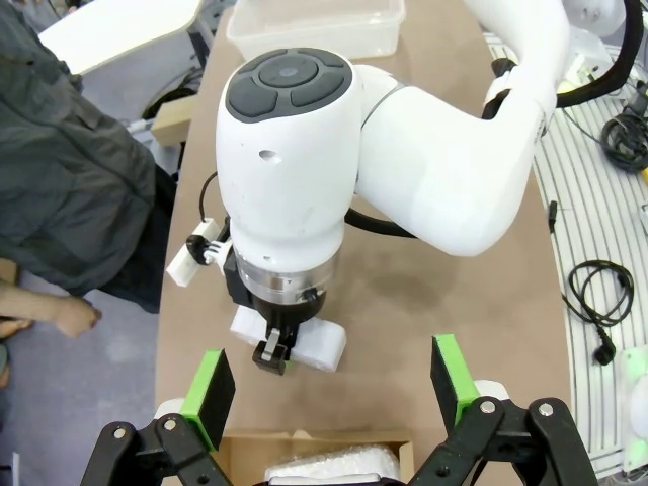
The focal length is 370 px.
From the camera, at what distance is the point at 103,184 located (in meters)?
0.573

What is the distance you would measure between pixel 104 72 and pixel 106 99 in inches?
15.22

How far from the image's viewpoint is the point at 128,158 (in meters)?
0.635

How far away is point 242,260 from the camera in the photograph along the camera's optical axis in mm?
272

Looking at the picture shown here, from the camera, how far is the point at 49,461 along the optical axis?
1.398 meters

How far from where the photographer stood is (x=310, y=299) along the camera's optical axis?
30.8 cm

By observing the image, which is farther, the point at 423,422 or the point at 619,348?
the point at 619,348

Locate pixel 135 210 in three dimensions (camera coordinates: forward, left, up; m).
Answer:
(0.651, 0.374, 0.076)

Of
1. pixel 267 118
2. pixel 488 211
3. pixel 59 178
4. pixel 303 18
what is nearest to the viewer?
pixel 267 118

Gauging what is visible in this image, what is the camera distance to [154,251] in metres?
0.729

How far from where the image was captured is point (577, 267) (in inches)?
22.42

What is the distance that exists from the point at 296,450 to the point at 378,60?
669 millimetres

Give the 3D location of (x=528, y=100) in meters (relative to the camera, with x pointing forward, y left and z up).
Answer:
(0.252, -0.164, 0.121)

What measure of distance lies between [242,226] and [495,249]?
38.4 cm

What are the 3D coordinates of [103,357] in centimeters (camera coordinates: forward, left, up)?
(154.8, 111.3, -54.4)

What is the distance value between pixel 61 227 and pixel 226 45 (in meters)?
0.526

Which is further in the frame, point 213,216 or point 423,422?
point 213,216

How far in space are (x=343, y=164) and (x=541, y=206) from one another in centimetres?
42.3

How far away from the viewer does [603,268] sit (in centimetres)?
55.9

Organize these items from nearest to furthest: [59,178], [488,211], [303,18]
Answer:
1. [488,211]
2. [59,178]
3. [303,18]

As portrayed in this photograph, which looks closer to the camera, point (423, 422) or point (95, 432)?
point (423, 422)

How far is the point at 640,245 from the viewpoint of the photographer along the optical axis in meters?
0.560

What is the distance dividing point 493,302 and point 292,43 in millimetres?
541
